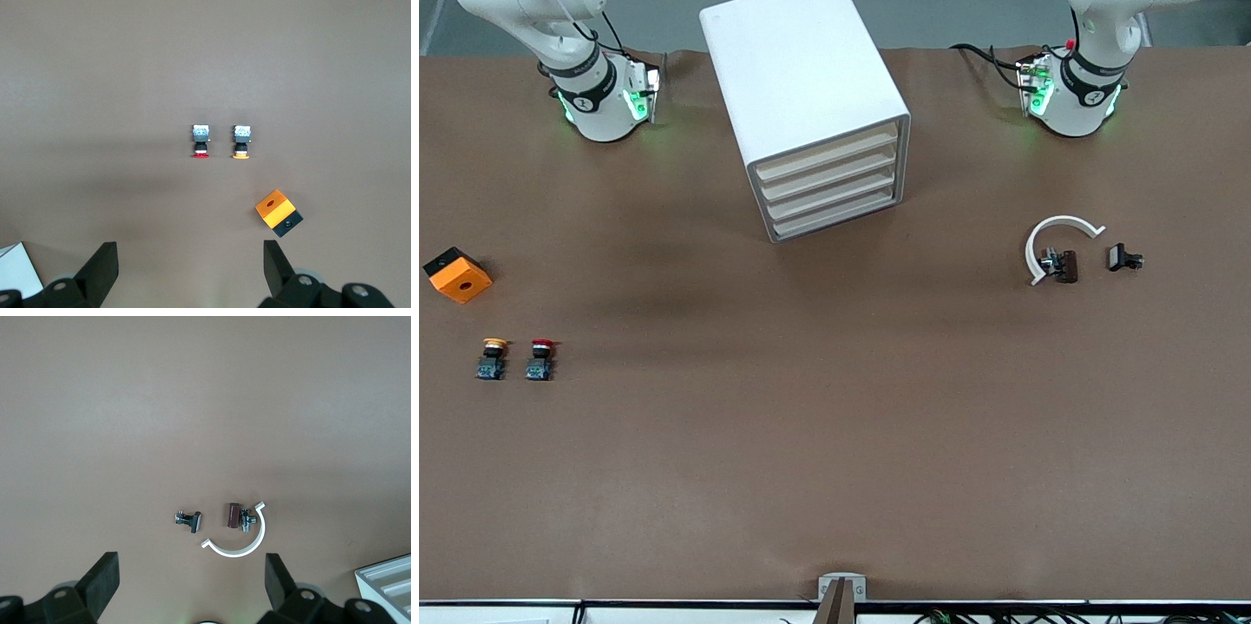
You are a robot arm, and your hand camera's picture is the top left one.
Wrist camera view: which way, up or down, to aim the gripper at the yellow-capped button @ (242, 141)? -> up
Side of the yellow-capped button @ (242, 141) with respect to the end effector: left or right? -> right
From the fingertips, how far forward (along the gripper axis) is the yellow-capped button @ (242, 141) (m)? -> 0.412
